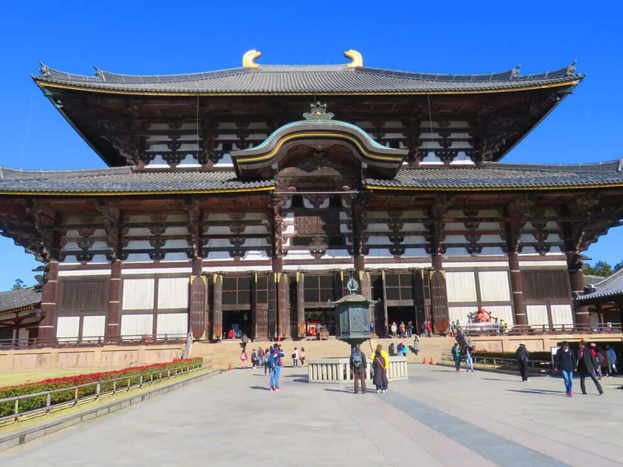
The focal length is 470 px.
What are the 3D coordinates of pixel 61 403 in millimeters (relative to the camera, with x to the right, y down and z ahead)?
(-6045, 4113, 11379)

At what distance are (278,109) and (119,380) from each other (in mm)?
20459

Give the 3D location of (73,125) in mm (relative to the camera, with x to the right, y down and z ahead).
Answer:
(-15557, -7036, 30759)

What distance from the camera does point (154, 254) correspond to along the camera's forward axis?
27.5 m

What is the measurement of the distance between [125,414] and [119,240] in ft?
59.7

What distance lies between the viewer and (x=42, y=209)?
84.7 ft

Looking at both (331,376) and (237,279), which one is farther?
(237,279)

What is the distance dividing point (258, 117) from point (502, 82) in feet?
52.5

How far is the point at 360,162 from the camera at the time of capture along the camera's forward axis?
2737cm

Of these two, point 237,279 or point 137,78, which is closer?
point 237,279

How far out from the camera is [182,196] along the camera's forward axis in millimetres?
25754

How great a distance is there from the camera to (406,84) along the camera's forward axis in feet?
107

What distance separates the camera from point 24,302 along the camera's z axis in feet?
137

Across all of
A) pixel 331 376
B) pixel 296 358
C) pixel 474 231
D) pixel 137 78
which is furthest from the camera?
pixel 137 78

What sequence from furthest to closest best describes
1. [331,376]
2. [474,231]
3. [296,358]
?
1. [474,231]
2. [296,358]
3. [331,376]

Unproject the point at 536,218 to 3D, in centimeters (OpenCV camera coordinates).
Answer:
(1344, -89, 2805)

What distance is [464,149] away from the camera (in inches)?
1244

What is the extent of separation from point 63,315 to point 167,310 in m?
5.77

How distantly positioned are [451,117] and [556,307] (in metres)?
13.6

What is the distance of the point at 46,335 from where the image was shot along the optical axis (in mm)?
25634

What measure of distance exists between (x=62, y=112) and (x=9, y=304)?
21696mm

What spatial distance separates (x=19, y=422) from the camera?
383 inches
